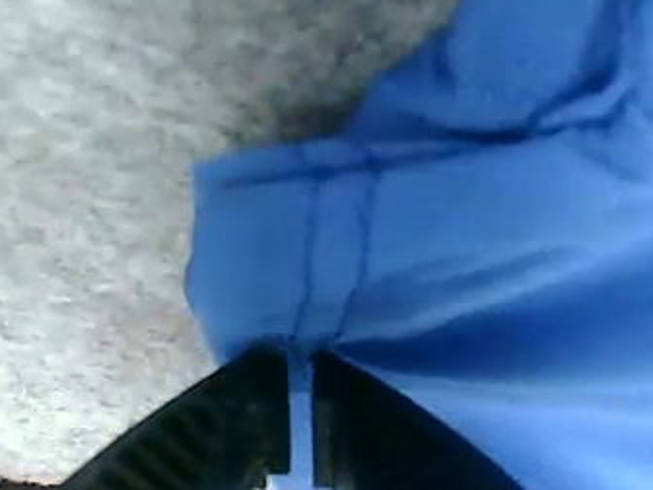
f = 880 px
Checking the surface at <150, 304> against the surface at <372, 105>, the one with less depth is the surface at <372, 105>.
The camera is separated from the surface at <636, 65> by 8.4 cm.
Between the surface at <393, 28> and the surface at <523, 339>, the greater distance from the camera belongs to the surface at <523, 339>.
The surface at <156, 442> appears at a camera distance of 11.0 cm.
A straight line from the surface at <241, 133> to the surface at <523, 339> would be 4.7 cm long.
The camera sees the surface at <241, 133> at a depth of 10.5 cm.
